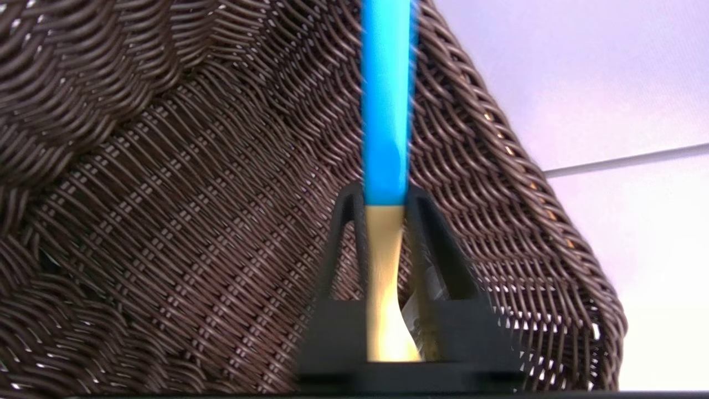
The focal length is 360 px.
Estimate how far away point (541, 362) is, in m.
0.215
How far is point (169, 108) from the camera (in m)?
0.176
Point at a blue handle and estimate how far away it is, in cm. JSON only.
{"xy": [395, 67], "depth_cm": 10.8}
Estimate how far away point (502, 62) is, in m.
0.367
